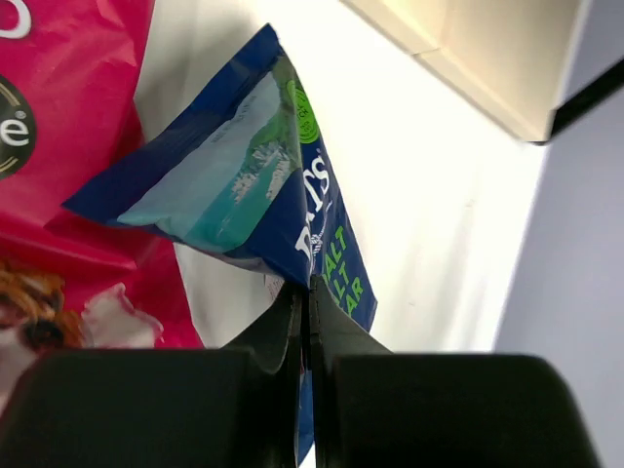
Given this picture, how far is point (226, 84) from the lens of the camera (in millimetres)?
139

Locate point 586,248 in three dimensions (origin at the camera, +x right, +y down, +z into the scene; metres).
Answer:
(0.386, 0.015, 0.532)

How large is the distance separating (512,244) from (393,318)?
246 mm

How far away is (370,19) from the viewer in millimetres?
242

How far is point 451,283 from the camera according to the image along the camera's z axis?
15.88 inches

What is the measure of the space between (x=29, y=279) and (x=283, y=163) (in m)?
0.090

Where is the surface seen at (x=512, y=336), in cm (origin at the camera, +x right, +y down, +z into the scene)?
(31.2, 15.6, 59.1)

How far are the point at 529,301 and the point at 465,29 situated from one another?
0.449 m

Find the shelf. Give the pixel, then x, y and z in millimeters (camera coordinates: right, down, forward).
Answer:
(468, 58), at (120, -138, 291)

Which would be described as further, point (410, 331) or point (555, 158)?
point (555, 158)

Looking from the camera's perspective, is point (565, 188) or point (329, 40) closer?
point (329, 40)

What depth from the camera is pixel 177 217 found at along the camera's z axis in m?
0.101

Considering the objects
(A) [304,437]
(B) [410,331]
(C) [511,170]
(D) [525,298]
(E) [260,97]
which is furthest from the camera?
(D) [525,298]

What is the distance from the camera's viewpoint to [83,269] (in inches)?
5.34

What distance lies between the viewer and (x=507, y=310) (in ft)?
1.819

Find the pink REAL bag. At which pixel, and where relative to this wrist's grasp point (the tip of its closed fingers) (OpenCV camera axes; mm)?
(68,127), offset (-74, -54, -32)

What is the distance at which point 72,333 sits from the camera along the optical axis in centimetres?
13.5

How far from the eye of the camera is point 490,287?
476 millimetres
